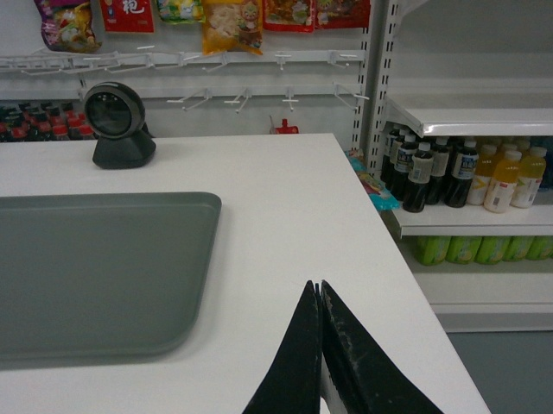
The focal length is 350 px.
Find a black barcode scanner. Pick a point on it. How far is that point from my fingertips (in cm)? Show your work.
Where the fingertips would meet: pixel (312, 291), depth ≈ 10.1 cm
Black barcode scanner: pixel (117, 124), depth ≈ 57.5 cm
Forward = object depth - fingertip depth = 57.5 - 10.1 = 47.4 cm
Right of the fingertips ≈ -28.4 cm
Down from the fingertips ≈ -17.1 cm
Total distance = √(forward² + right² + down²) = √(47.4² + (-28.4)² + (-17.1)²) = 57.8 cm
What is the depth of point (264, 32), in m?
1.010
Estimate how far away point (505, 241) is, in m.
1.168
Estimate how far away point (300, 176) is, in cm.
56.9
